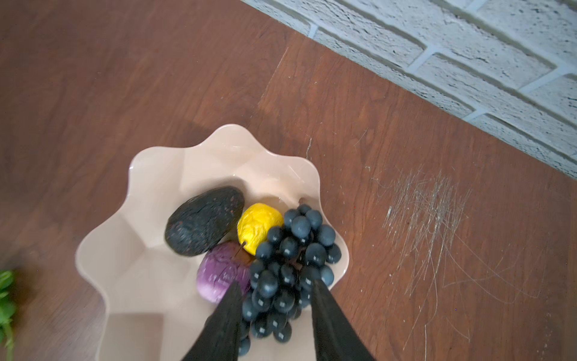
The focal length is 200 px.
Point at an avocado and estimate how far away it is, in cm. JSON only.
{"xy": [207, 216], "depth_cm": 21.0}
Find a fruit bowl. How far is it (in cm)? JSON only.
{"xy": [143, 279], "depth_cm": 22.0}
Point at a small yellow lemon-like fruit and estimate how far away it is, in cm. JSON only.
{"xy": [261, 217], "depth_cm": 22.1}
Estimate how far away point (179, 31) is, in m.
0.321
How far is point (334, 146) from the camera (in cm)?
31.3
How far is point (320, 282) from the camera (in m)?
0.088
